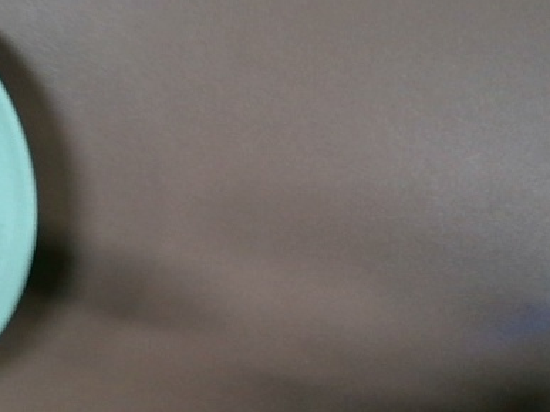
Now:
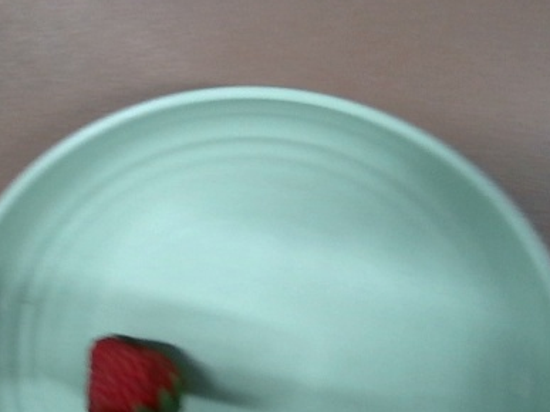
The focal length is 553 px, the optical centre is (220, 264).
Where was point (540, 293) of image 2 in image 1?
[5, 107]
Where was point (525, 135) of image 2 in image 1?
[30, 4]
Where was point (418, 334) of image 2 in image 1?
out of view
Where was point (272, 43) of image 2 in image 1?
out of view
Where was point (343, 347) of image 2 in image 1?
out of view
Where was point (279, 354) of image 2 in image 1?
out of view
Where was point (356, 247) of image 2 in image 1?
out of view
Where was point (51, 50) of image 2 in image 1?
out of view
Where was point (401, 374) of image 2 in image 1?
out of view
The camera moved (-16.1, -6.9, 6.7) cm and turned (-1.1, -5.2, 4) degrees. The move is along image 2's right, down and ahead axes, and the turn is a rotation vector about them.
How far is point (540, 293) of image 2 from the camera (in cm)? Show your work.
In image 1: (5, 107)
Lens distortion: small
With the camera's turn undone = (5, 107) rotated by (1.1, 5.2, -4) degrees = (50, 114)
Disparity in x = 50 - 540 = -490 px
Pixels from centre = 50 - 220 = -170 px
Depth = (focal length × move right - pixels from centre × move ahead) / disparity = (553 × (-16.1) - (-170) × 6.7) / (-490) = (-8903.3 - (-1139)) / (-490) = -7764.3 / (-490) = 15.8 cm
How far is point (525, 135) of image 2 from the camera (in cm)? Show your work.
In image 1: (30, 4)
Lens distortion: small
With the camera's turn undone = (30, 4) rotated by (1.1, 5.2, -4) degrees = (66, 10)
Disparity in x = 66 - 525 = -459 px
Pixels from centre = 66 - 220 = -154 px
Depth = (focal length × move right - pixels from centre × move ahead) / disparity = (553 × (-16.1) - (-154) × 6.7) / (-459) = (-8903.3 - (-1031.8)) / (-459) = -7871.5 / (-459) = 17.1 cm
